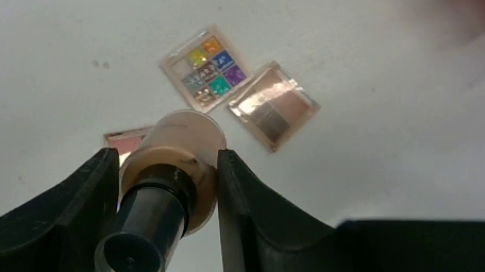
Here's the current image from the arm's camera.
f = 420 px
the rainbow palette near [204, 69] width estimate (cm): 6.9
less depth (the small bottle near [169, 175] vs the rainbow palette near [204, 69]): small bottle
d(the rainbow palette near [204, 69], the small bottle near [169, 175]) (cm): 29.5
